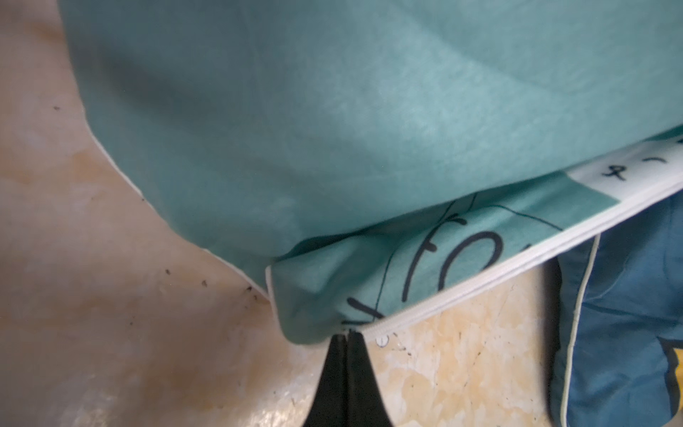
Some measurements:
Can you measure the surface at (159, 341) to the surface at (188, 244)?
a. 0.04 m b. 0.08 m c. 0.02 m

a.

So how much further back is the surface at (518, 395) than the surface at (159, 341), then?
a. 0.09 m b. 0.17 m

a.

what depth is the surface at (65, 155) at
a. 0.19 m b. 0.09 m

b.

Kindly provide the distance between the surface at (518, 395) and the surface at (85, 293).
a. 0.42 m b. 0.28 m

b.

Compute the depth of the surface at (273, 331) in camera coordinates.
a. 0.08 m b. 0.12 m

b.

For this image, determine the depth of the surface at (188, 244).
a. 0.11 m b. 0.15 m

a.

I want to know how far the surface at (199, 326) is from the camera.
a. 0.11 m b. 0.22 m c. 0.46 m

a.

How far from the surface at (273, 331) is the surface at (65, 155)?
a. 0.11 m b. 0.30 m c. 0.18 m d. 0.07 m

a.

